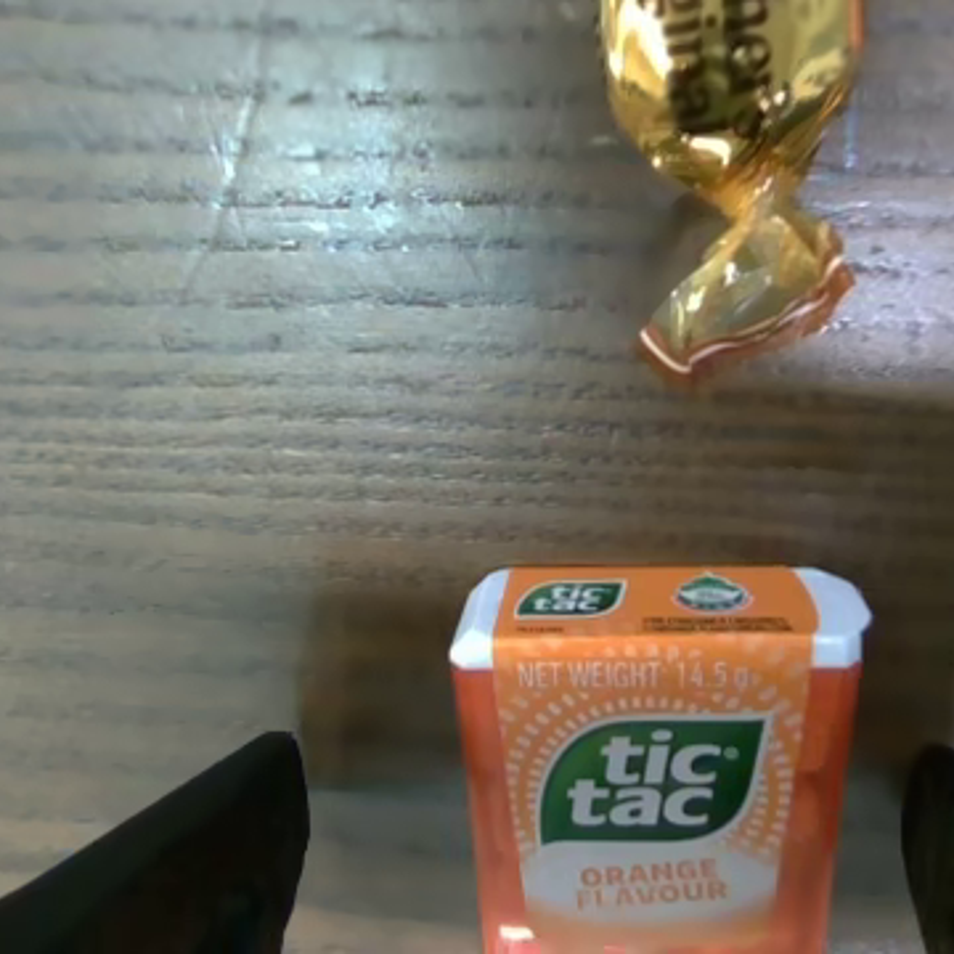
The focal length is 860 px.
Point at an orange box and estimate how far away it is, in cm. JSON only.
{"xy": [653, 677], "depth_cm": 7.5}
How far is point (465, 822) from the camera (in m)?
0.100
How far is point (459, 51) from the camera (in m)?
0.074
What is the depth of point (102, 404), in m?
0.085
